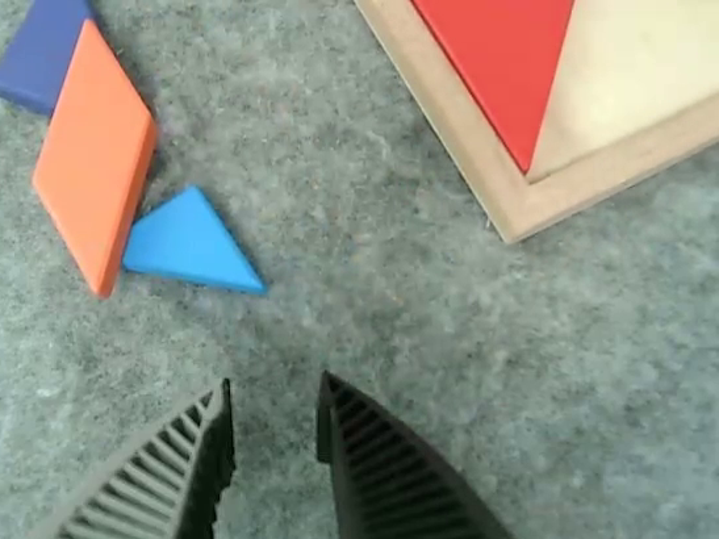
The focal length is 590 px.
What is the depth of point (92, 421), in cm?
15.0
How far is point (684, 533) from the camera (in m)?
0.138
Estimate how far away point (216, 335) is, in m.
0.154
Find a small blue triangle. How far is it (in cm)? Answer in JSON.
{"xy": [187, 246], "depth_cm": 14.9}
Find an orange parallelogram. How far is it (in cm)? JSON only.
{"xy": [92, 149], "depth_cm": 14.7}
